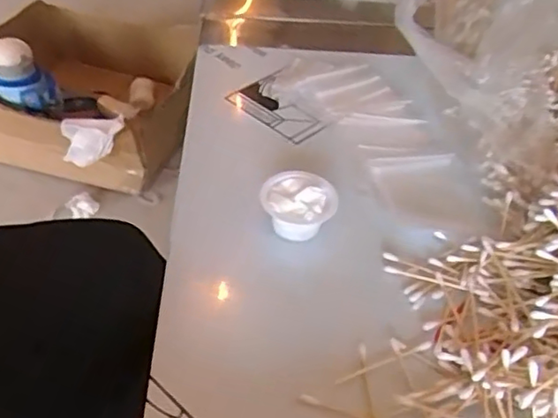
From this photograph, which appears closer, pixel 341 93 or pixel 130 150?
pixel 341 93

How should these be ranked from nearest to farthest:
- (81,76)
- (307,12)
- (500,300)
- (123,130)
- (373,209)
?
(500,300) < (373,209) < (307,12) < (123,130) < (81,76)

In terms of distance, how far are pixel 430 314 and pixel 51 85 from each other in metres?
0.91

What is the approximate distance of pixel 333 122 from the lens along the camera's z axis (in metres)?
0.54

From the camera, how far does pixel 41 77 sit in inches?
42.56

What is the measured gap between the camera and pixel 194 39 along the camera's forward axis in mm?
1200

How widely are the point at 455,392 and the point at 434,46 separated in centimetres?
28.7

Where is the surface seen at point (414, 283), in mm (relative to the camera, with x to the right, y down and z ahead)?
(93, 51, 411)

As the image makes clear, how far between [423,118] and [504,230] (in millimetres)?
140

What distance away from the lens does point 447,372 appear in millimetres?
365

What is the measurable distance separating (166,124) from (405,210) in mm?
685

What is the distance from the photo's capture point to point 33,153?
1097 millimetres

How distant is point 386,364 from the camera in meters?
0.37

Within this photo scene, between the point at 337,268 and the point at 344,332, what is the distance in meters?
0.06

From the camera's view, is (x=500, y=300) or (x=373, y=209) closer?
(x=500, y=300)

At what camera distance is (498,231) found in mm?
446

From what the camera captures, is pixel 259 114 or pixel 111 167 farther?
pixel 111 167

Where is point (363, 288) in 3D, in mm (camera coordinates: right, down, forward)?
(58, 54, 411)

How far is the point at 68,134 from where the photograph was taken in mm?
1019

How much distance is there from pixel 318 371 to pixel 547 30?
0.48m

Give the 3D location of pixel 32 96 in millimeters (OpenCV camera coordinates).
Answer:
(-431, -197, 1071)

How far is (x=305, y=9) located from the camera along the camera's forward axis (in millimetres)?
689

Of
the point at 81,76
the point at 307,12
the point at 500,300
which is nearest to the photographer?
the point at 500,300
